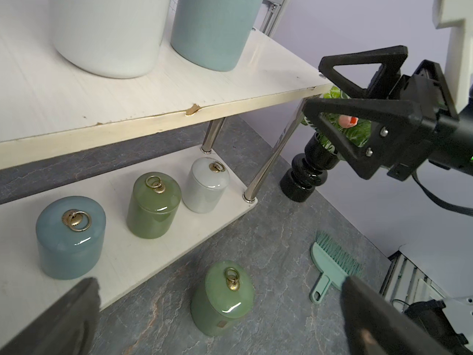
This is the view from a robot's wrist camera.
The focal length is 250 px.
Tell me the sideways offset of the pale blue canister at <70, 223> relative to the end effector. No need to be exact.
I need to move sideways to line up with the pale blue canister at <70, 223>, and the move is 17 cm to the left.
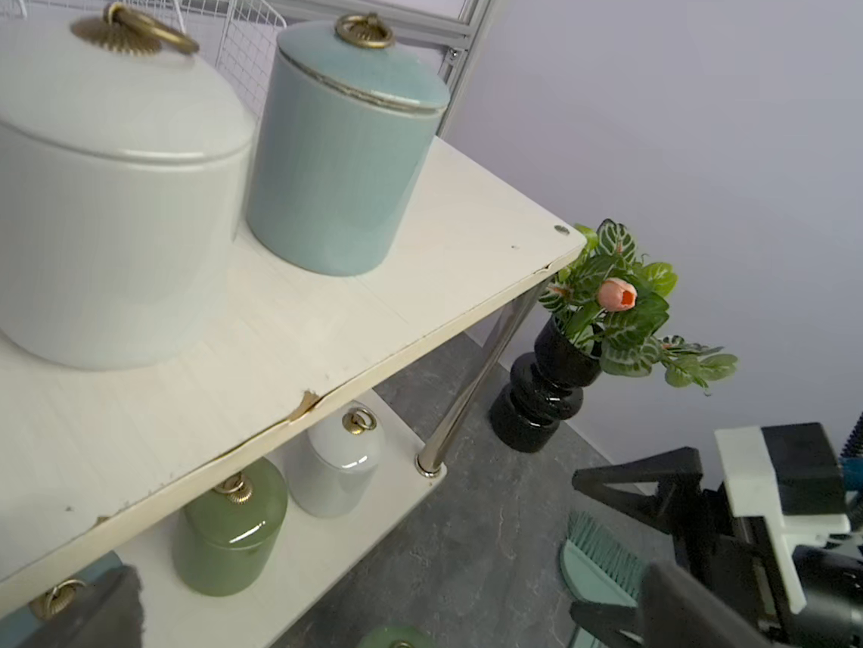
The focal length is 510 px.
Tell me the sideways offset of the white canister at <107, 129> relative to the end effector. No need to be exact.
I need to move sideways to line up with the white canister at <107, 129>, and the move is 6 cm to the left.
